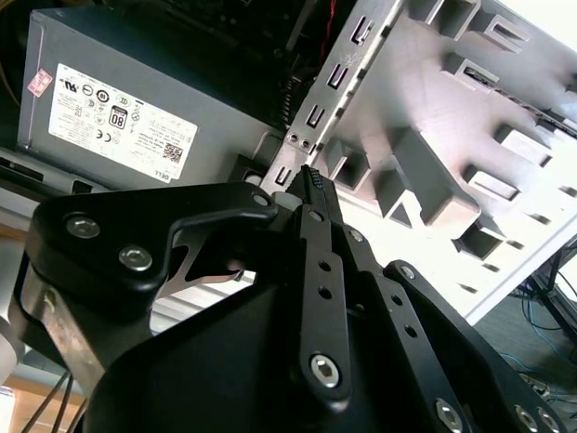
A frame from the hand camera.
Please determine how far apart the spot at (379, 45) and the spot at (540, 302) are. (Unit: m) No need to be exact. Approx. 1.11 meters
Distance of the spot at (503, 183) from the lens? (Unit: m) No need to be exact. Approx. 0.37 meters
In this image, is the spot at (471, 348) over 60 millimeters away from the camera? Yes
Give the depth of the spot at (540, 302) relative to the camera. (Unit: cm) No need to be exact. Approx. 110 centimeters
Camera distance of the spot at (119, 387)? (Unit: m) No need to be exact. Approx. 0.06 meters
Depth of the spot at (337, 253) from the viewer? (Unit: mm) Approx. 123 millimeters
